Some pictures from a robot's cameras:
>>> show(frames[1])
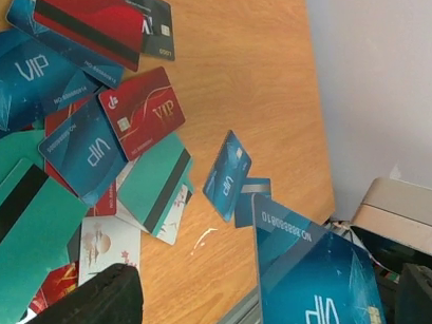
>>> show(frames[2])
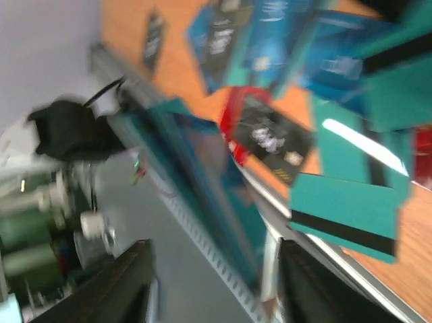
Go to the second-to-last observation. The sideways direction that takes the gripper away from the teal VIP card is right.
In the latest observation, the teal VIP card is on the right.
